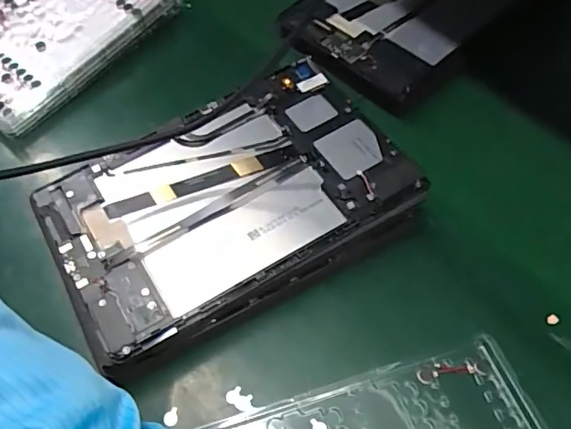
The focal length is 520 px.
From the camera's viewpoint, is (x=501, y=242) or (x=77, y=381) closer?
(x=77, y=381)

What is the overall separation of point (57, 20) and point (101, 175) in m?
0.22

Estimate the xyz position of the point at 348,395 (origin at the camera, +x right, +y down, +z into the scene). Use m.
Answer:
(0.039, 0.115, 0.324)

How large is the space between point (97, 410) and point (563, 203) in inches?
14.28

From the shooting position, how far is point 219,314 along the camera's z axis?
32.7 cm

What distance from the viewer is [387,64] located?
47.0 centimetres

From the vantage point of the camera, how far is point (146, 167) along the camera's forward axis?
37.7cm

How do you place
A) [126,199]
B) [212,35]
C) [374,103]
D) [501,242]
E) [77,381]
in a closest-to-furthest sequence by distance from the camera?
[77,381], [126,199], [501,242], [374,103], [212,35]

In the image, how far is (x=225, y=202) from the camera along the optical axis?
1.165ft

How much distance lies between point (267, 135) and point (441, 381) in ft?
0.68

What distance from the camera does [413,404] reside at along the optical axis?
323 millimetres

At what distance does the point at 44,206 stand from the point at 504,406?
0.33 metres

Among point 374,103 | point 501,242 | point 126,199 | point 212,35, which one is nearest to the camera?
point 126,199

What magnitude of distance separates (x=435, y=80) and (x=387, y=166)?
127 mm

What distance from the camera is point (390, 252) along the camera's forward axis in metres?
0.36

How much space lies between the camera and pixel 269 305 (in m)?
0.34

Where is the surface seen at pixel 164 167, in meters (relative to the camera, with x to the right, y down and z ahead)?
(-0.090, -0.033, 0.376)

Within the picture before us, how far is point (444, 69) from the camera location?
0.46 m

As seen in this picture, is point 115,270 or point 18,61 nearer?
point 115,270

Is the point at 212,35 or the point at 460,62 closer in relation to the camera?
the point at 460,62

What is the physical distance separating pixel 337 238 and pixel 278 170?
67 millimetres

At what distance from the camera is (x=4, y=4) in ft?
1.69

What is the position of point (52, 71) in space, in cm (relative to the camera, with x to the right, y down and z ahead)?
(-20.9, -12.7, 45.8)
